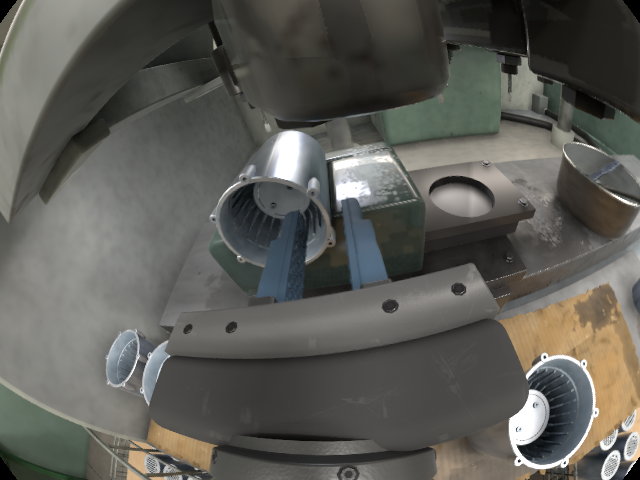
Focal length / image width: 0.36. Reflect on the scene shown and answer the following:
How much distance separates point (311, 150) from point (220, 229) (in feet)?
0.34

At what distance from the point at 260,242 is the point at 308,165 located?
0.08 meters

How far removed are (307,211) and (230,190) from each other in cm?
9.6

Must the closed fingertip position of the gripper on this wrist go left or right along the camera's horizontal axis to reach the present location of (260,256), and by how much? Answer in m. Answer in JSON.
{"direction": "left", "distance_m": 0.053}

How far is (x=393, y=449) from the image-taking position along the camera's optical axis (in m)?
0.03

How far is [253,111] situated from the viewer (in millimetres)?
826

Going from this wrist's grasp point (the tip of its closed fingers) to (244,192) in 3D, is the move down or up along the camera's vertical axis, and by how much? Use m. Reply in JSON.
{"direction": "up", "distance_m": 0.027}

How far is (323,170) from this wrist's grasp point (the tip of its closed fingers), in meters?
0.06

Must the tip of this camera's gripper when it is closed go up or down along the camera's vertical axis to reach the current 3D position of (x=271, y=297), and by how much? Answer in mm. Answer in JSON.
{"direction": "down", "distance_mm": 38}

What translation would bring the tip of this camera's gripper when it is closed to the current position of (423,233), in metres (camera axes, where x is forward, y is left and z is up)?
(0.036, -0.088, -0.010)

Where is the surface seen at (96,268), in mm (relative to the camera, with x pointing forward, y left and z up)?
(237, 341, -43)

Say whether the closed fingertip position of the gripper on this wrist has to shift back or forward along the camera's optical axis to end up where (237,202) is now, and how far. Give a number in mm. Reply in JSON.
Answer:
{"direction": "forward", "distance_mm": 30}

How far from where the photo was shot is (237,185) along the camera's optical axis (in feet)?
0.46

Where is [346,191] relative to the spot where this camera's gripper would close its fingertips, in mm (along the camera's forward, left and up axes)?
(43, -20, 27)

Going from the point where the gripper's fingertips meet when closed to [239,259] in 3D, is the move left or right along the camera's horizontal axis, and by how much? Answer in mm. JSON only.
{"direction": "left", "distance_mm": 69}

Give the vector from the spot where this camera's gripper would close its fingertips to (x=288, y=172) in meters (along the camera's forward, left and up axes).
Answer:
(-0.009, 0.023, 0.028)

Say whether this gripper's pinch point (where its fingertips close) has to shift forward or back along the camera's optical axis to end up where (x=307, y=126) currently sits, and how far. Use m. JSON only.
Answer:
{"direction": "back", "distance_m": 0.102}

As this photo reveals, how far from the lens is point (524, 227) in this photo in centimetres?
23.7

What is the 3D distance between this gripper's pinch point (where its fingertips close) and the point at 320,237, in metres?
0.03

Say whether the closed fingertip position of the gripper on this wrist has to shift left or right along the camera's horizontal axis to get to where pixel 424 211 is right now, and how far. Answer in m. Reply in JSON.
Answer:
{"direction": "right", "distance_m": 0.081}
